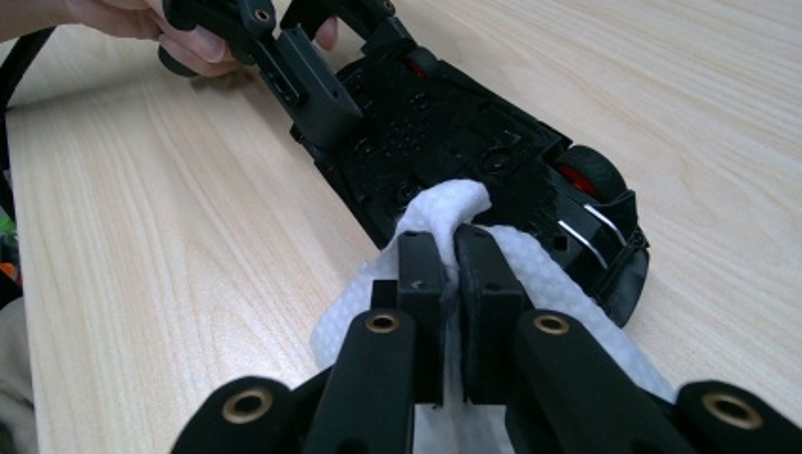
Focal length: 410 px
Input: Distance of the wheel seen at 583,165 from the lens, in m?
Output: about 0.103 m
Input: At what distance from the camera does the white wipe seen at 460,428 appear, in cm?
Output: about 8.3 cm
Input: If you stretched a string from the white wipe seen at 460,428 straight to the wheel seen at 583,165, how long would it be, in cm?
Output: about 6.9 cm
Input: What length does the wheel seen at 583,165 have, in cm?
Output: about 1.8 cm
